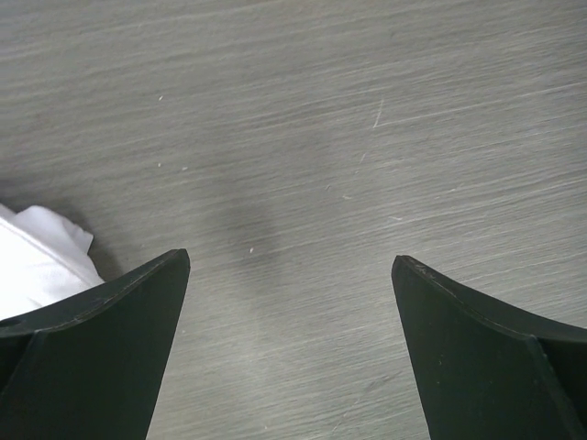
Input: how much further forward from fingertips to the white cloth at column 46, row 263
I need it in cm. Reply in plain English.
Output: In the gripper's forward direction, the gap from the tips to the white cloth measures 7.1cm.
Input: What's the sideways correction so the jaws line up with the white cloth? I need it in cm. Reply in plain English.
Output: Measured left/right from the fingertips, the white cloth sits 19.4cm to the left.
